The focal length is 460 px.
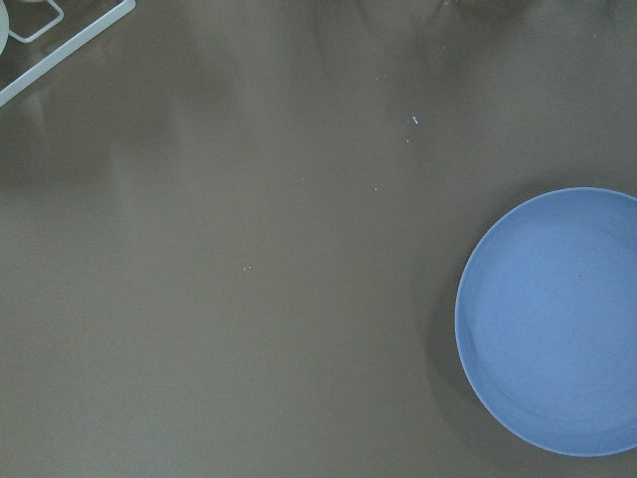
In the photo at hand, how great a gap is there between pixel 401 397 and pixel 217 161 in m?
0.268

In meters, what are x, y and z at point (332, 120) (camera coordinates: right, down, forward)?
(0.013, -0.110, 0.421)

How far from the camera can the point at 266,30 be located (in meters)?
0.424

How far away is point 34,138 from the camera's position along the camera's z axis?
16.50 inches

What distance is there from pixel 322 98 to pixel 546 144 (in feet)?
0.682

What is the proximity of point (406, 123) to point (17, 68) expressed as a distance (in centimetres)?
35.8

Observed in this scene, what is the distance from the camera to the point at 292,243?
41.6cm

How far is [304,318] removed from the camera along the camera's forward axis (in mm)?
413

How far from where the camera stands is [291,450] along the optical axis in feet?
1.338

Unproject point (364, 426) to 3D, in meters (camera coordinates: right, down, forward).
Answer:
(0.040, 0.163, 0.409)

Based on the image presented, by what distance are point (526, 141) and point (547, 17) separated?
0.119 meters

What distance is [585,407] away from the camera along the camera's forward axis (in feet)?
1.338

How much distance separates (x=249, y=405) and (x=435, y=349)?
0.566 feet

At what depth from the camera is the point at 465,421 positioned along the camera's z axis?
16.12 inches

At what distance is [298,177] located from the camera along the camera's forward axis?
418 millimetres

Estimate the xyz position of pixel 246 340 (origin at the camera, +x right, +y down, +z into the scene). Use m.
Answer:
(-0.065, 0.087, 0.412)

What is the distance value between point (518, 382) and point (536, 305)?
0.071 metres

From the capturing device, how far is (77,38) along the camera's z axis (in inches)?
16.57
